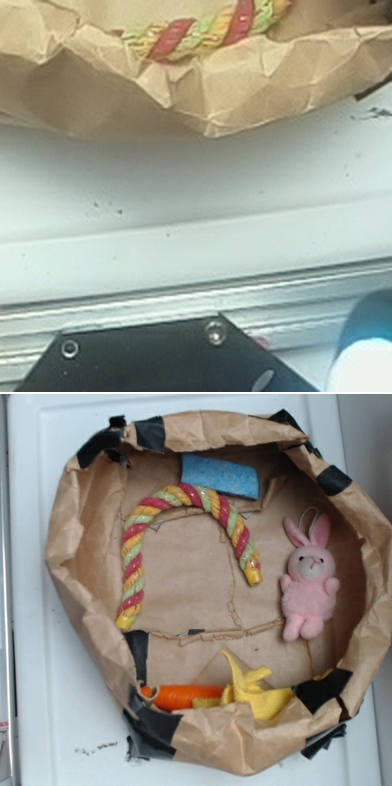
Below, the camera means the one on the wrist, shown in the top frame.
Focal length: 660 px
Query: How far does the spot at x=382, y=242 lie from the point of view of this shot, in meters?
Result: Approximately 0.311 meters.
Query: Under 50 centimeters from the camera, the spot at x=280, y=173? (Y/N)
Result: Y.
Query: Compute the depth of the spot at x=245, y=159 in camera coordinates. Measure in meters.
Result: It's roughly 0.300 meters from the lens.
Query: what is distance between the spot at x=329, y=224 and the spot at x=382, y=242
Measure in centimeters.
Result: Straight line: 2.5 centimeters.
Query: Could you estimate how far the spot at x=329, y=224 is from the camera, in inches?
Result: Looks like 12.1 inches.
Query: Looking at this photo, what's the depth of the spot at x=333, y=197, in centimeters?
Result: About 30.7 centimeters from the camera.
